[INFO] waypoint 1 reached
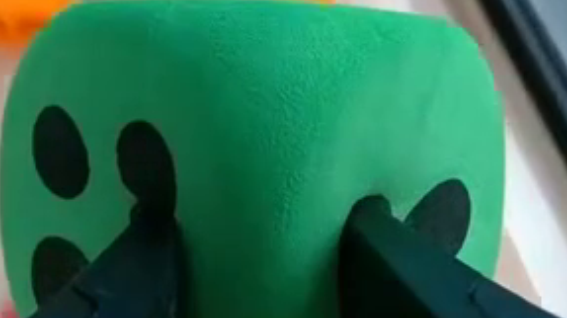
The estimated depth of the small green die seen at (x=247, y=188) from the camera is 87mm.
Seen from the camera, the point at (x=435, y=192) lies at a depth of 112mm.
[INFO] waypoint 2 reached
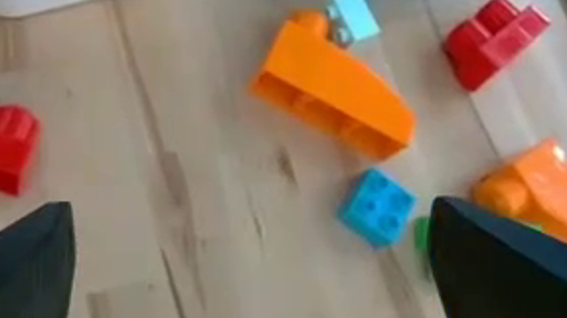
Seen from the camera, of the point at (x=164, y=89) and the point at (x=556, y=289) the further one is the point at (x=164, y=89).
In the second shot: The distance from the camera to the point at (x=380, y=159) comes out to 400mm.
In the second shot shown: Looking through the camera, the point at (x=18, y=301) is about 78mm away.
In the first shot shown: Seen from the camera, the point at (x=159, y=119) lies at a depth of 93mm.
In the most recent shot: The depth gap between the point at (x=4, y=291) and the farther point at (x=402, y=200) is 303mm.
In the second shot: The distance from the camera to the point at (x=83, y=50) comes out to 359mm.
